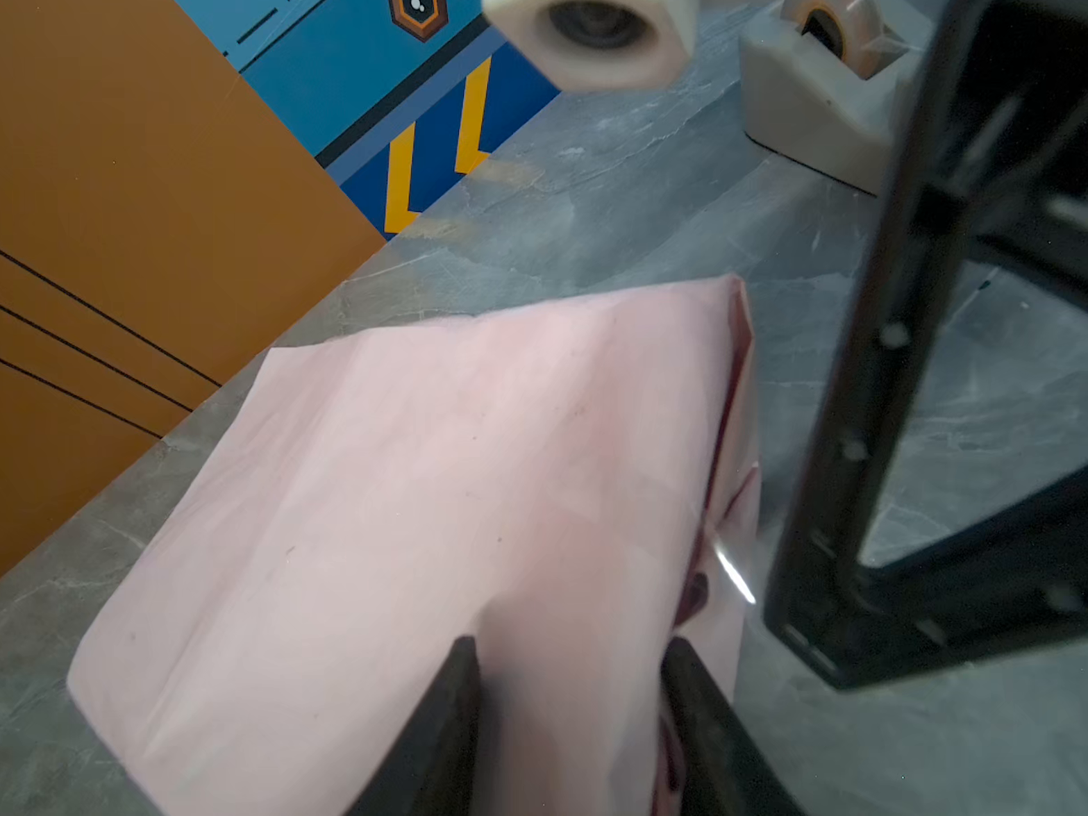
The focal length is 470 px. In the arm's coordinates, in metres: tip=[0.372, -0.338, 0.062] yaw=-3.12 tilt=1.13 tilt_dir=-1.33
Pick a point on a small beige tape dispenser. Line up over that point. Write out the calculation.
Small beige tape dispenser: pixel (812, 98)
Where the gripper would land: (570, 669)
Error right in the image: about 0.103 m
Error up in the image: about 0.210 m
Image right, in the arm's axes = (cos(yaw), sin(yaw)) = (cos(-3.12), sin(-3.12)) = (-1.000, -0.022)
Image up, in the arm's axes = (-sin(yaw), cos(yaw)) = (0.022, -1.000)
Move = error right * image right + error up * image up = 0.103 * (-1.000, -0.022) + 0.210 * (0.022, -1.000) = (-0.098, -0.212) m
Target = tip + move = (0.372, -0.338) + (-0.098, -0.212) = (0.274, -0.550) m
Distance to move = sqrt((-0.098)^2 + (-0.212)^2) = 0.234 m
Lined up before moving (within 0.02 m)? 0.234 >= 0.02, so no
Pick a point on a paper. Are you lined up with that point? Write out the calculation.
Paper: pixel (430, 496)
Where the gripper would land: (570, 669)
Error right in the image: about -0.037 m
Error up in the image: about 0.040 m
Image right, in the arm's axes = (cos(yaw), sin(yaw)) = (cos(-3.12), sin(-3.12)) = (-1.000, -0.022)
Image up, in the arm's axes = (-sin(yaw), cos(yaw)) = (0.022, -1.000)
Move = error right * image right + error up * image up = -0.037 * (-1.000, -0.022) + 0.040 * (0.022, -1.000) = (0.038, -0.039) m
Target = tip + move = (0.372, -0.338) + (0.038, -0.039) = (0.410, -0.377) m
Distance to move = sqrt(0.038^2 + (-0.039)^2) = 0.054 m
Lined up (within 0.02 m)? 0.054 >= 0.02, so no
